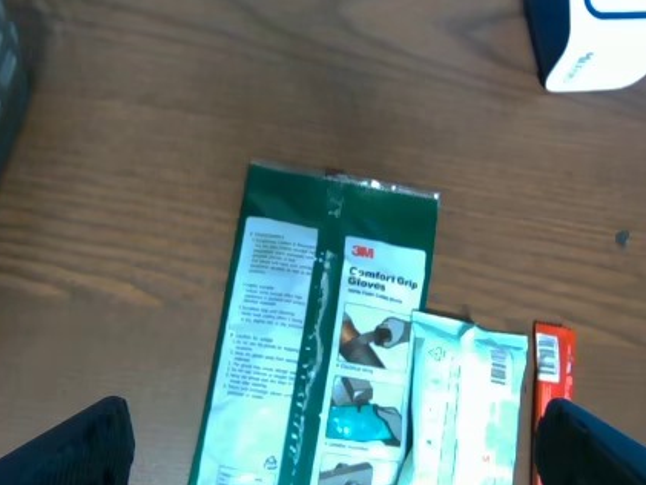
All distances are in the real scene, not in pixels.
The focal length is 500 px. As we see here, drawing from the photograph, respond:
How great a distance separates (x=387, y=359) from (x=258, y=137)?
0.184 meters

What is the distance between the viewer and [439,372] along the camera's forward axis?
0.318m

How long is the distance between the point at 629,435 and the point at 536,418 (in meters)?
0.073

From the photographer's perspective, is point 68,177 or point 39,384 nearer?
point 39,384

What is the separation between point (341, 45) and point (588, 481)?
37.6cm

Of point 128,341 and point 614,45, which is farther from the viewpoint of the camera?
point 614,45

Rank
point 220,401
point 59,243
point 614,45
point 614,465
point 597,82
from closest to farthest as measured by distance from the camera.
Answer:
point 614,465
point 220,401
point 59,243
point 614,45
point 597,82

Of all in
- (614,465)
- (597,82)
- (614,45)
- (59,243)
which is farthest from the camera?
(597,82)

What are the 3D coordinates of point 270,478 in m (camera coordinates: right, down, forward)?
(-0.031, 0.142, 0.298)

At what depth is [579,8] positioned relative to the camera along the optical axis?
0.351 meters

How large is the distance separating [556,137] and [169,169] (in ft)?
0.988

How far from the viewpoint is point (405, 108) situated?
15.30 inches

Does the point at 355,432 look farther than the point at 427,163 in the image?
No

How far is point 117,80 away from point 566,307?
37.1 cm

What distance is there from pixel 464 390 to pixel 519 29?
30.3 centimetres

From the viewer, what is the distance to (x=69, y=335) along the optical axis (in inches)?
12.64

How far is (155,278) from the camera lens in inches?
13.22

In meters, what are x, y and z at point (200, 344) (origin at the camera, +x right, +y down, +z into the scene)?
(-0.081, 0.067, 0.329)

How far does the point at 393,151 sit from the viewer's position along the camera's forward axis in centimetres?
37.9

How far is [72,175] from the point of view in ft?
1.137

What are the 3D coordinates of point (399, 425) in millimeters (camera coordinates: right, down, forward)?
(49, 118, 317)

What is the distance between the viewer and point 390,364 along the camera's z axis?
1.073ft

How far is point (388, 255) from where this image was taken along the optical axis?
1.146 feet
